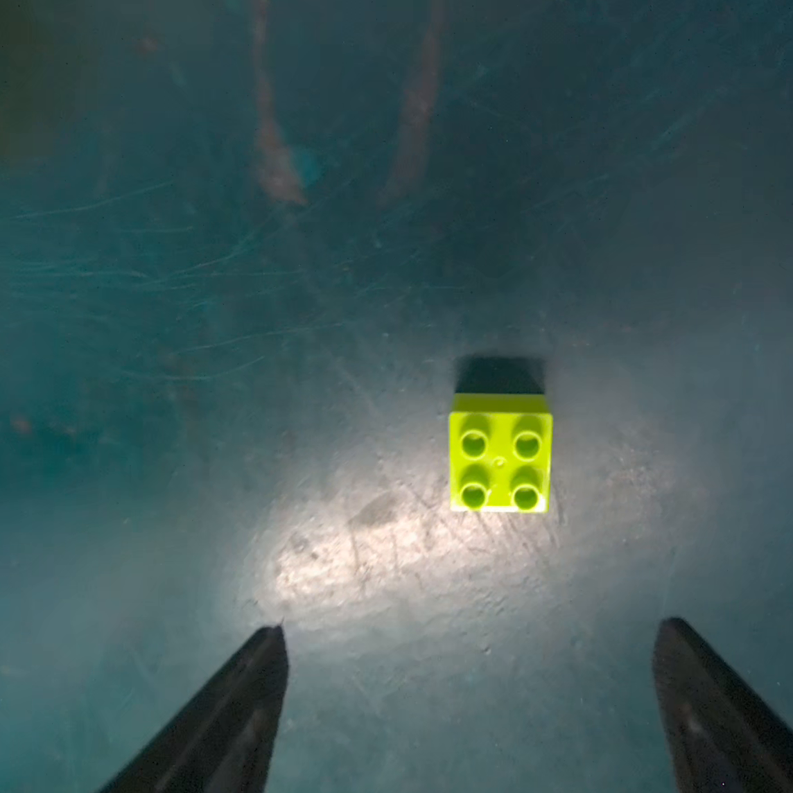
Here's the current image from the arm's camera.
- What left/right and up/down correction puts the square lime green lego at <497, 425> dead ahead of the jaws?
- 0.9 cm right / 1.9 cm up.
- If the end effector travels 20 cm straight along where it's pointed, does it stop short of the square lime green lego at <497, 425>?
a: Yes
b: No
- b: No
